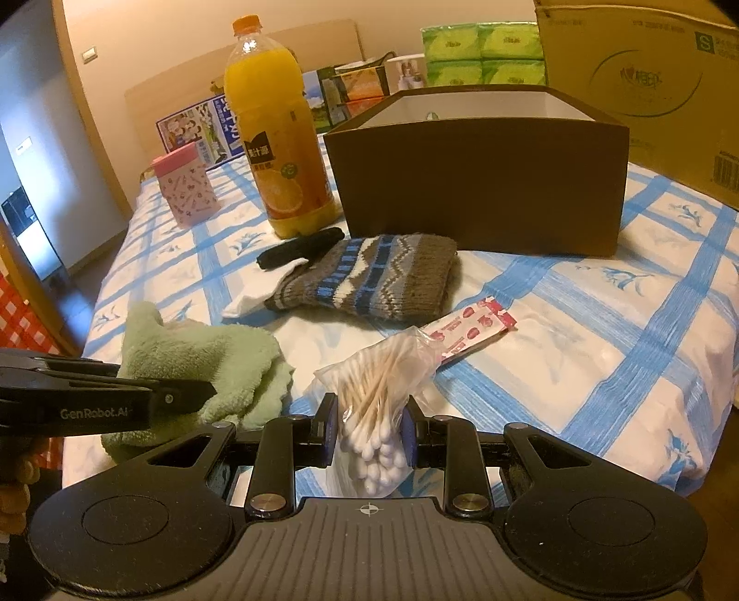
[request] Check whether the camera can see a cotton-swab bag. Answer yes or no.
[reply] yes
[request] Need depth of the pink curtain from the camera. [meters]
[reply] I can't tell, because I don't see any pink curtain.
